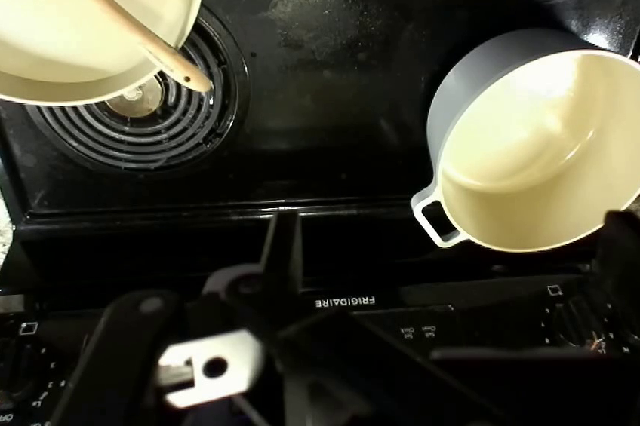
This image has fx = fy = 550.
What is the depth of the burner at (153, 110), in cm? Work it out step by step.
Actual size: about 21.9 cm
Endpoints: (73, 155), (242, 61)
Size in pixels = sqrt((242 - 73)^2 + (155 - 61)^2) = 193 px
Distance = focal length * actual size / size in pixels = 550 * 21.9 / 193 = 62.4 cm
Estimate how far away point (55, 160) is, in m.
0.62
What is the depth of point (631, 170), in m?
0.62
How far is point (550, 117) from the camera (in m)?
0.69
